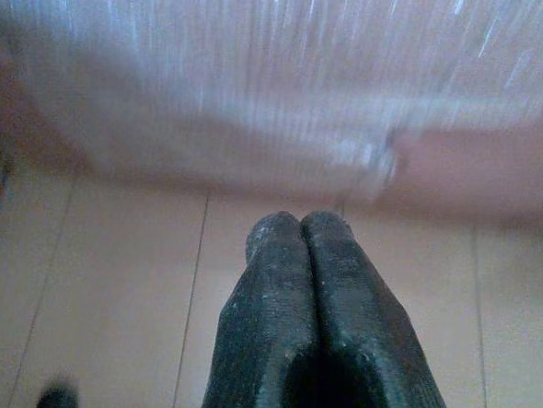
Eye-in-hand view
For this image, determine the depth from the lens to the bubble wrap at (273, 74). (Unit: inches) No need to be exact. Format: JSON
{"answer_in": 13}

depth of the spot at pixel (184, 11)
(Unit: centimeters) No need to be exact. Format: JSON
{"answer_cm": 26}

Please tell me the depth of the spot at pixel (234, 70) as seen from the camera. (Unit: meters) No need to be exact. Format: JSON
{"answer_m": 0.33}

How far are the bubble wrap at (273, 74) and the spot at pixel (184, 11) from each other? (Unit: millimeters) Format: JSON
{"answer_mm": 90}

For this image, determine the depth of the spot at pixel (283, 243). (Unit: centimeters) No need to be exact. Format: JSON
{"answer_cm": 7}

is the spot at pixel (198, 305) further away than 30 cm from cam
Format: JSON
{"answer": true}

